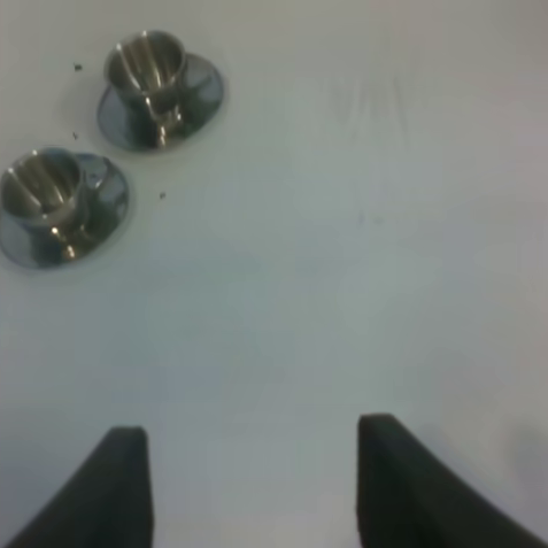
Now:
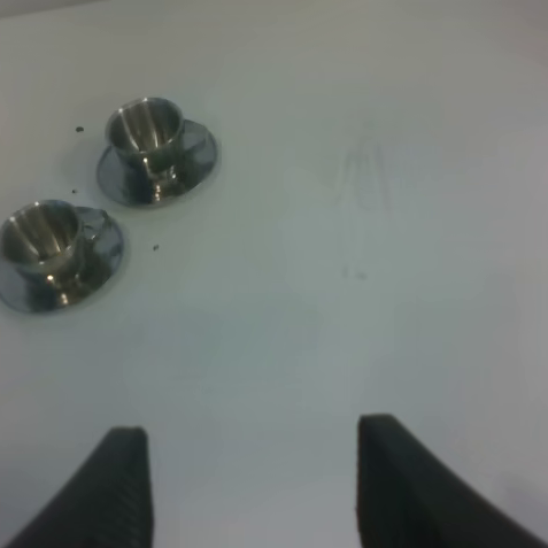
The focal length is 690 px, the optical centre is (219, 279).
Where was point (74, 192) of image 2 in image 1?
[74, 136]
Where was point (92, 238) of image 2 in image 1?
[96, 186]
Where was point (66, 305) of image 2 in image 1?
[72, 258]
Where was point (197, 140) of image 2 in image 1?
[201, 77]
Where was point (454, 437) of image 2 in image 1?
[477, 389]
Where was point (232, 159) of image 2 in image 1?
[240, 95]
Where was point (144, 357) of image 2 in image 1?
[154, 312]
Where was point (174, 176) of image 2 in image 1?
[179, 116]
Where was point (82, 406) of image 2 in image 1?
[93, 363]
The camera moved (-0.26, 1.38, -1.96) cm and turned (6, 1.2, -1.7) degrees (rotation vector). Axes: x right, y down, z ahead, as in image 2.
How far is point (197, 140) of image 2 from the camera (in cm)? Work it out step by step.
Same point in image 1: (201, 77)
Lens distortion: small
With the camera's turn undone = (201, 77) rotated by (-6, -1.2, 1.7) degrees = (192, 153)
Shift in y = 153 - 140 = 13 px
Pixels from centre = 153 - 279 = -126 px
Depth = (focal length × move down - pixels from centre × move ahead) / shift = (690 × 1.38 - (-126) × (-1.96)) / 13 = (952.2 - 246.96) / 13 = 705.24 / 13 = 54.2 cm
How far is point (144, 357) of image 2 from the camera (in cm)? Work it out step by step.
Same point in image 1: (154, 312)
Lens distortion: small
With the camera's turn undone = (154, 312) rotated by (-6, -1.2, 1.7) degrees = (137, 383)
Shift in y = 383 - 357 = 26 px
Pixels from centre = 383 - 279 = 104 px
Depth = (focal length × move down - pixels from centre × move ahead) / shift = (690 × 1.38 - 104 × (-1.96)) / 26 = (952.2 - (-203.84)) / 26 = 1156.04 / 26 = 44.5 cm
